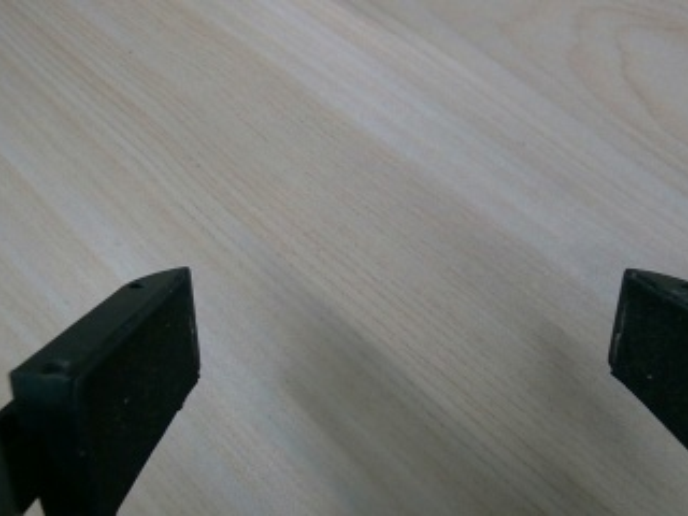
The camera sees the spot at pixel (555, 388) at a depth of 11 cm.
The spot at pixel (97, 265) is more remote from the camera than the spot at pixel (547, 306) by 3 cm.
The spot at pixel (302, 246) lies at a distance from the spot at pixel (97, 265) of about 6 cm.
